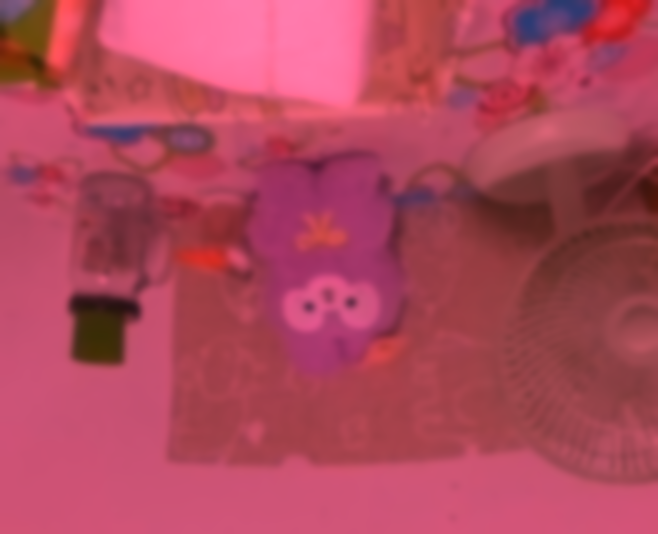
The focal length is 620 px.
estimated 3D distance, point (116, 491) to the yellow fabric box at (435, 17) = 59 cm
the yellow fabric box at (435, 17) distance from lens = 27 cm
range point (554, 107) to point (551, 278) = 16 cm
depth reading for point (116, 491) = 63 cm
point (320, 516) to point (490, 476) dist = 18 cm
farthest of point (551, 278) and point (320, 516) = Point (320, 516)
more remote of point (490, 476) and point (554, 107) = Point (490, 476)
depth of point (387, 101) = 31 cm
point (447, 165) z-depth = 60 cm
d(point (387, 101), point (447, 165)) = 30 cm
